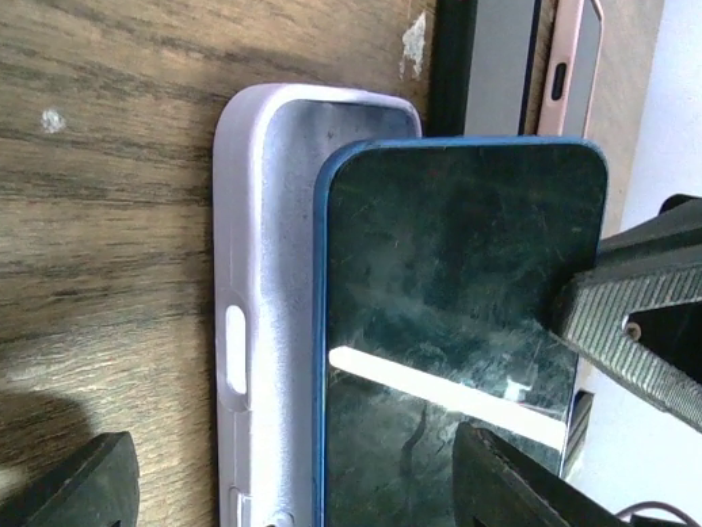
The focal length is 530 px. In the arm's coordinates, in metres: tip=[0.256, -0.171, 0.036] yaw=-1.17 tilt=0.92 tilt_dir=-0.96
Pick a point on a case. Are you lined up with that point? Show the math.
Case: pixel (256, 453)
Where the gripper would land if it went straight down: (185, 411)
Offset right in the picture: about 0.011 m
Offset up in the picture: about -0.011 m
Picture right, in the arm's axes = (cos(yaw), sin(yaw)) = (cos(-1.17), sin(-1.17)) = (0.390, -0.921)
Picture up, in the arm's axes = (-sin(yaw), cos(yaw)) = (0.921, 0.390)
Move = offset right * picture right + offset up * picture up = 0.011 * (0.390, -0.921) + (-0.011) * (0.921, 0.390) = (-0.006, -0.014) m
New position = tip + move = (0.256, -0.171) + (-0.006, -0.014) = (0.250, -0.185) m
Length of the move = sqrt((-0.006)^2 + (-0.014)^2) = 0.015 m
Lined up (within 0.02 m)? 0.015 < 0.02, so yes
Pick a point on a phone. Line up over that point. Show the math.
Phone: pixel (450, 240)
Where the gripper would land if it went straight down: (185, 411)
Offset right in the picture: about 0.050 m
Offset up in the picture: about 0.032 m
Picture right, in the arm's axes = (cos(yaw), sin(yaw)) = (cos(-1.17), sin(-1.17)) = (0.390, -0.921)
Picture up, in the arm's axes = (-sin(yaw), cos(yaw)) = (0.921, 0.390)
Move = offset right * picture right + offset up * picture up = 0.050 * (0.390, -0.921) + 0.032 * (0.921, 0.390) = (0.049, -0.034) m
New position = tip + move = (0.256, -0.171) + (0.049, -0.034) = (0.305, -0.205) m
Length of the move = sqrt(0.049^2 + (-0.034)^2) = 0.060 m
Lined up before the move (within 0.02 m)? 0.060 >= 0.02, so no
